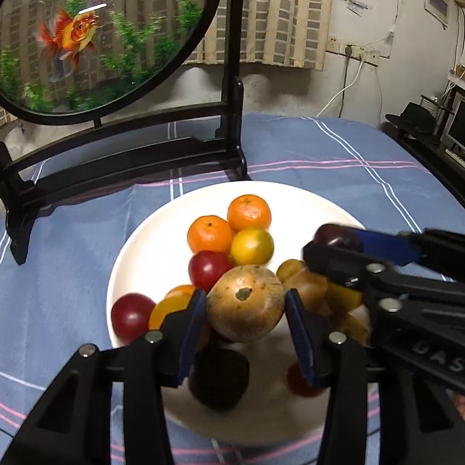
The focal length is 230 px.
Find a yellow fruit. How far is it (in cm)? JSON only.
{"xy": [252, 246], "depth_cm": 19.8}
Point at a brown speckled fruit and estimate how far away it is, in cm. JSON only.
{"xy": [245, 304], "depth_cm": 11.4}
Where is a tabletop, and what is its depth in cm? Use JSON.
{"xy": [320, 154], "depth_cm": 36.1}
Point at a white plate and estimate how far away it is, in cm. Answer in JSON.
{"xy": [132, 255], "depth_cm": 19.5}
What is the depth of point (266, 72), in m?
0.767
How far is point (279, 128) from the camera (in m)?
0.421
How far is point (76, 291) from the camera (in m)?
0.184
